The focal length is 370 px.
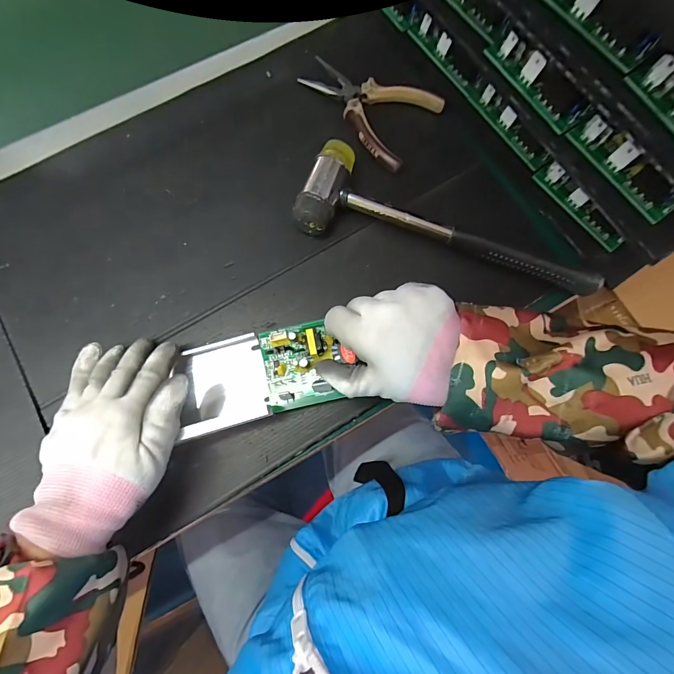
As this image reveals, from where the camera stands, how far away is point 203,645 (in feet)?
1.553

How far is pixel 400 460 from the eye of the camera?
0.509 m

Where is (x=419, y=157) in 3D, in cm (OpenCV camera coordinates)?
(8.6, -18.8, 39.0)

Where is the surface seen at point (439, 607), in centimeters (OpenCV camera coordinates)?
(4.9, 12.9, 17.7)

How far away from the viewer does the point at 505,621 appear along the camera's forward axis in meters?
0.164

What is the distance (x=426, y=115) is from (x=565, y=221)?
18.3 cm

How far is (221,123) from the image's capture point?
0.404 m

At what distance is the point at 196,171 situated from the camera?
392 millimetres

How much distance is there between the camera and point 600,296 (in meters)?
0.481

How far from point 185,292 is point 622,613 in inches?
14.65

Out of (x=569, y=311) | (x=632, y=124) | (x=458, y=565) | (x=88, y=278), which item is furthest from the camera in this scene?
(x=569, y=311)

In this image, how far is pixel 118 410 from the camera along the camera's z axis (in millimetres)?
268

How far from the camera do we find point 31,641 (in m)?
0.202

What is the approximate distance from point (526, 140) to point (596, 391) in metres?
0.287

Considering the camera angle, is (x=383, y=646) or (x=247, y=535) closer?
(x=383, y=646)

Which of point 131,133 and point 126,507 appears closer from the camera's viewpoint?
point 126,507

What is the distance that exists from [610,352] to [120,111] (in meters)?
0.515

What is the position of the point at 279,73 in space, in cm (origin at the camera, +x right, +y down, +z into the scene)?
(-6.4, -29.3, 41.6)

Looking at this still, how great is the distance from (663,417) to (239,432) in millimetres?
311

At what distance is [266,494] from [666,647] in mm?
844

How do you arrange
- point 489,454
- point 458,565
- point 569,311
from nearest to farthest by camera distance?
point 458,565, point 569,311, point 489,454

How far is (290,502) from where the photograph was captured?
888 millimetres

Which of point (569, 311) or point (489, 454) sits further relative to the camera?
point (489, 454)
